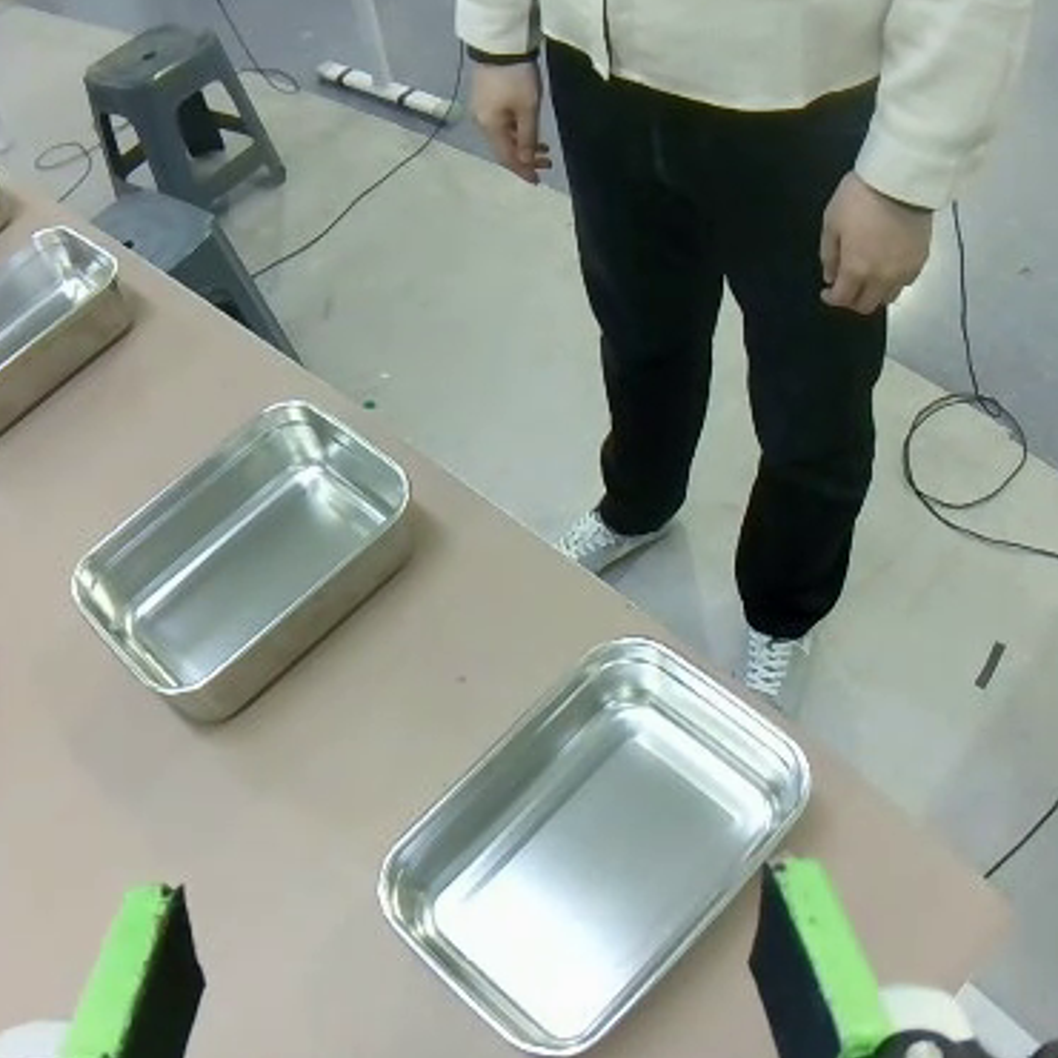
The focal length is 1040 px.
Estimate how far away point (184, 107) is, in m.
2.271
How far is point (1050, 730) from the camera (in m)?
1.340
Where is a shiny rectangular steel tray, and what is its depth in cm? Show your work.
Pixel: (607, 830)
Opposite edges: (452, 987), (737, 702)
Size in pixels = sqrt((737 - 452)^2 + (987 - 702)^2) = 403 px
Physical size: about 18.8 cm
Depth = focal length * physical size / size in pixels = 1040 * 18.8 / 403 = 48.5 cm
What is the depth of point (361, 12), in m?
2.301
